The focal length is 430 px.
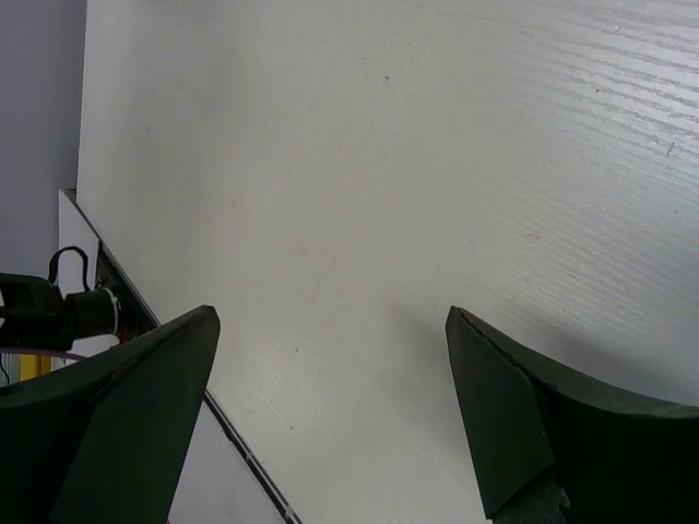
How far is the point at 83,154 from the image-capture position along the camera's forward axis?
67.4 cm

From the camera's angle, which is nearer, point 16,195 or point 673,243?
point 673,243

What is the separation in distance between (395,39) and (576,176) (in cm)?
13.2

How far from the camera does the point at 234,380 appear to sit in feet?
1.343

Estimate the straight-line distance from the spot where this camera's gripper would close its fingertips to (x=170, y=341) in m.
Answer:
0.056

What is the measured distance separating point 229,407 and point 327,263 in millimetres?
209

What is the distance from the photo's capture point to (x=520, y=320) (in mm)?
212

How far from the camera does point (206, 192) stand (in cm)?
41.4

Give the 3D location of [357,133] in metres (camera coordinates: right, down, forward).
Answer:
(0.005, -0.087, 0.275)

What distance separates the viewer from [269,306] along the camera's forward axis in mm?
359

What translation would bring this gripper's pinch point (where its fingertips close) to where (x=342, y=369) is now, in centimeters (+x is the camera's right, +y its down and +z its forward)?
(0.1, 5.5, 15.5)

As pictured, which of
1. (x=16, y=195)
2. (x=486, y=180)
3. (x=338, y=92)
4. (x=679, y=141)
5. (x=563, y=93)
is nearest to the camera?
(x=679, y=141)

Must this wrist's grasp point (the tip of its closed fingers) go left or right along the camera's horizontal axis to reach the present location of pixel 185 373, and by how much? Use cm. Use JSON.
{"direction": "left", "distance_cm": 4.0}

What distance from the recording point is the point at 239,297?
39.0 centimetres

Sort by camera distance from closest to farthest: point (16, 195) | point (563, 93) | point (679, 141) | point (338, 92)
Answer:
1. point (679, 141)
2. point (563, 93)
3. point (338, 92)
4. point (16, 195)

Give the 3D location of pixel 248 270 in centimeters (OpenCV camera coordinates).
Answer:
(-8.9, 0.1, 37.6)

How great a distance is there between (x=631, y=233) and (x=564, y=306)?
4.3cm

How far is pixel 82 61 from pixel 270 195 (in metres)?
0.547

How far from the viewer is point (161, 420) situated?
10.5 cm

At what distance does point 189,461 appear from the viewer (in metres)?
0.493

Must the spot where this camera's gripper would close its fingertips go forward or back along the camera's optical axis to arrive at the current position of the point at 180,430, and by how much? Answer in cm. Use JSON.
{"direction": "back", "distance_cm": 3.2}

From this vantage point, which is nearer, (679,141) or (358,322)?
(679,141)

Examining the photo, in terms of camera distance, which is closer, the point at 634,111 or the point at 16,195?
the point at 634,111

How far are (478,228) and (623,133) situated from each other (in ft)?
0.246

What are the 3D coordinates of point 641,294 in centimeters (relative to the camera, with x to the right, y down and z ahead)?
(12.1, 1.1, 17.6)

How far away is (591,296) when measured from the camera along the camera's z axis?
0.189 metres

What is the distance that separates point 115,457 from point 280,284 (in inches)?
10.35
